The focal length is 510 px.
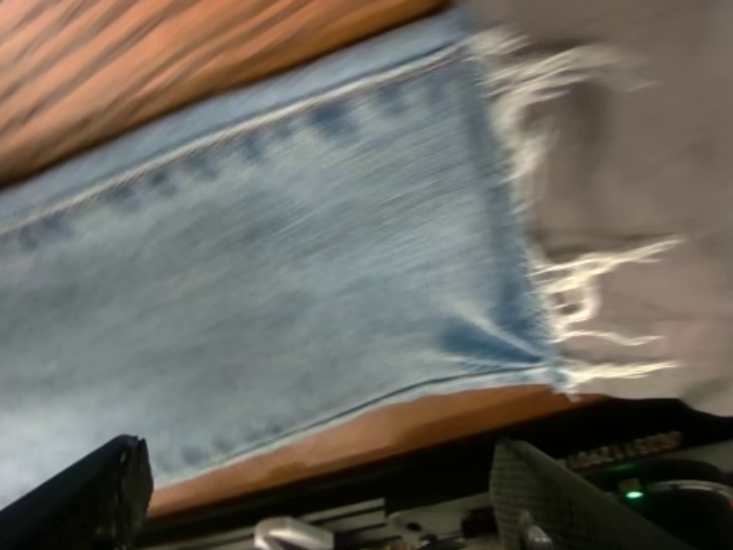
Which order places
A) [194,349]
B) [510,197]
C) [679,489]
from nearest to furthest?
[510,197] → [194,349] → [679,489]

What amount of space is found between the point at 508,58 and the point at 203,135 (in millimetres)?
69

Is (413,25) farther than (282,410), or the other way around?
(282,410)

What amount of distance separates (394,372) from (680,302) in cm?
8.9

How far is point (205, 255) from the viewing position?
0.463 ft

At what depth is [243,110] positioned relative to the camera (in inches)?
4.50

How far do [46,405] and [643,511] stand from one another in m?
0.23

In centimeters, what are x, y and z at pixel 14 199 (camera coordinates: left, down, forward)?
(9.4, -2.0, 12.6)

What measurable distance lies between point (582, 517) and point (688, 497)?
0.503 feet

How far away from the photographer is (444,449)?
0.23m

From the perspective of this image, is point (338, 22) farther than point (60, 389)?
No

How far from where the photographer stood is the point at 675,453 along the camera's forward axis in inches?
7.63

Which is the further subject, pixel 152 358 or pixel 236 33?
pixel 152 358

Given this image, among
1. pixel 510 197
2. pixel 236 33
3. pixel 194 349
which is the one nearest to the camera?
pixel 236 33

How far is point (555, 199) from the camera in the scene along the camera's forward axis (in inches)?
4.94

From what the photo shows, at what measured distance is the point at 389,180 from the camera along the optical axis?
5.04 inches

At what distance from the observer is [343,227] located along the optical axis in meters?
0.14

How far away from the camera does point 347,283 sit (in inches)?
5.98

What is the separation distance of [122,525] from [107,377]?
108 mm

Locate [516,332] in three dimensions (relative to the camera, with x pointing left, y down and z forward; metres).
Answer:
(-0.045, 0.017, 0.160)

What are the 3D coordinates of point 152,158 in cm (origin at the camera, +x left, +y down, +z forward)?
(5.3, -2.9, 12.1)

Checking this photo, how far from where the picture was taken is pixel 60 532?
0.06 meters

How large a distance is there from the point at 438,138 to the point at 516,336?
0.236ft
